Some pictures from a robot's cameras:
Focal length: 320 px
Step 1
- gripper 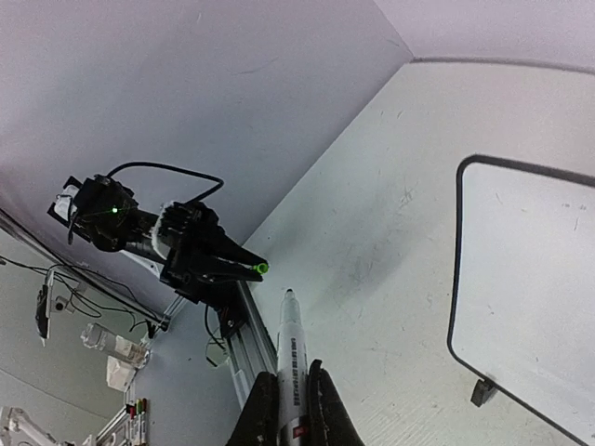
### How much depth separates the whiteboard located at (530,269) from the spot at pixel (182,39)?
about 43.3 cm

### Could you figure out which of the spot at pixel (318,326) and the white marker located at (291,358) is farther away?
the spot at pixel (318,326)

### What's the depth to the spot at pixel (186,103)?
about 67.9 cm

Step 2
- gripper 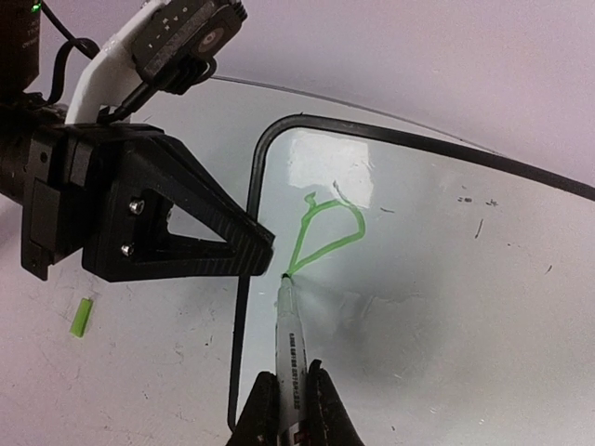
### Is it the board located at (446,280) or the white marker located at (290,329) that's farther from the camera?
the board

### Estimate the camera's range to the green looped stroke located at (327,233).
about 14.5 cm

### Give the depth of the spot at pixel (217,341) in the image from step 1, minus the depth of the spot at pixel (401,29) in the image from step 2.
21.6 cm

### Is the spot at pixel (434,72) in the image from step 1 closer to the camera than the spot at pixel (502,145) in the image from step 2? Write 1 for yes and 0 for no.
0

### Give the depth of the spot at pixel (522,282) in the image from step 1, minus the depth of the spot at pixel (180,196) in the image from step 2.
6.3 cm

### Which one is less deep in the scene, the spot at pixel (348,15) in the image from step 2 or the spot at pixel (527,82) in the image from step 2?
the spot at pixel (527,82) in the image from step 2

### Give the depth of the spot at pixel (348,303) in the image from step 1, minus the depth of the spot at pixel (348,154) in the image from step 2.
34.2 cm

